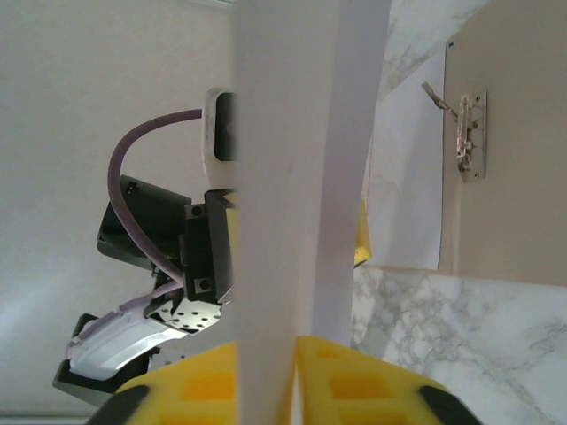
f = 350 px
Find the distance between point (106, 26) and the camera.
Options: 0.368 metres | 0.769 metres
Answer:
0.769 metres
So how far away from us is point (521, 19) in this picture?
Options: 1.001 metres | 0.340 metres | 0.583 metres | 1.719 metres
Answer:
0.340 metres
Point (106, 26) from point (133, 38), distance?
Options: 0.059 metres | 0.097 metres
Answer:
0.059 metres
By what amount is point (44, 169) deeper than point (421, 189)?
Options: 0.270 metres | 0.087 metres | 0.153 metres
Answer:
0.270 metres
Checking: how far is point (133, 38) from my camera right now?
Options: 0.782 metres | 0.240 metres | 0.528 metres | 0.356 metres
Answer:
0.782 metres
I'm checking: point (492, 340) further than 0.21 metres from the camera?
Options: Yes | No
Answer:
Yes
How far apart, point to point, are point (521, 19) and point (492, 340)?
Options: 0.152 metres | 0.314 metres | 0.649 metres | 0.074 metres
Answer:
0.314 metres
Tell me how far into the scene point (463, 44) sits, measured from the camera.
Options: 0.252 metres | 0.421 metres
Answer:
0.421 metres
